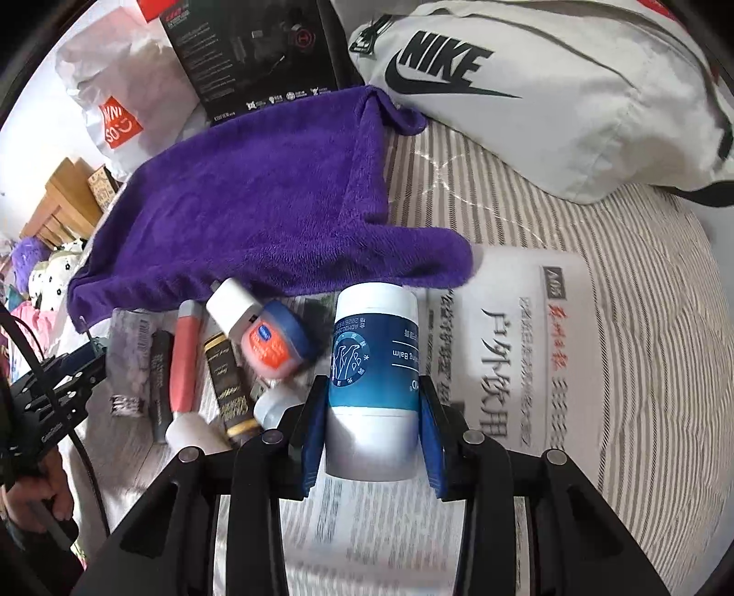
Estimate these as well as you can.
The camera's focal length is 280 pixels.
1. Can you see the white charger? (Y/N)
N
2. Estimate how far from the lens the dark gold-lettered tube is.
13.7 centimeters
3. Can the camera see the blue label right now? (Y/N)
Y
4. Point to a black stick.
column 158, row 381
